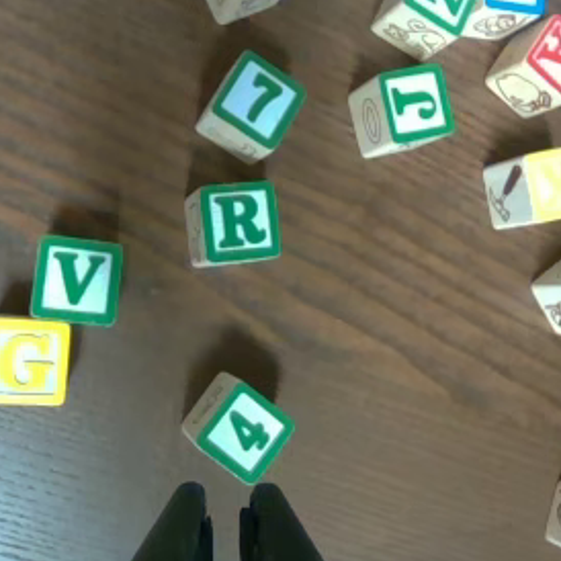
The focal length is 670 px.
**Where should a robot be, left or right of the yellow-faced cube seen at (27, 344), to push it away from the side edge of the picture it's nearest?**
left

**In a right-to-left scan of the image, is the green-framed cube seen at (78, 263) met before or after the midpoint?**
after

